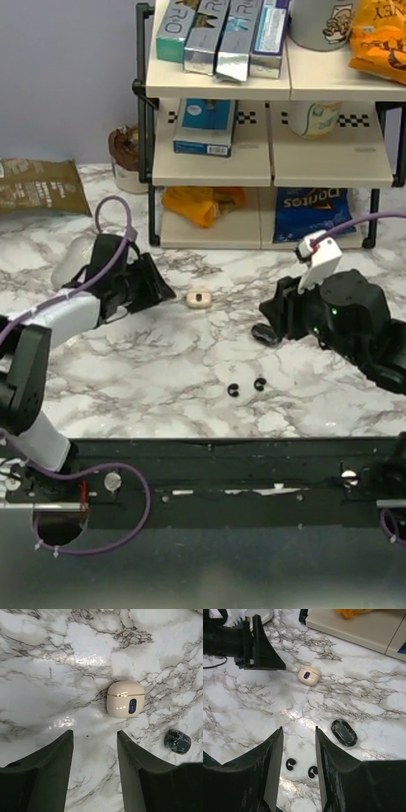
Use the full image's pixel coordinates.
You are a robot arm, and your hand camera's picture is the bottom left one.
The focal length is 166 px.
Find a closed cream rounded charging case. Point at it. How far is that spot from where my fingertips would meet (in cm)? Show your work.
Where the fingertips would meet: at (95, 733), depth ≈ 14.9 cm
Closed cream rounded charging case: at (125, 699), depth ≈ 19.0 cm
Ahead = object depth - fingertip depth = 19.0 - 14.9 = 4.1 cm
Right of the fingertips ≈ 3.3 cm
Down from the fingertips ≈ -3.4 cm
Straight-line distance = √(ahead² + right² + down²) = √(4.1² + 3.3² + (-3.4)²) = 6.3 cm
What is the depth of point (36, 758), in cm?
8.4
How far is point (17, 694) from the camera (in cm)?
14.6
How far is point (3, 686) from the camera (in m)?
0.139
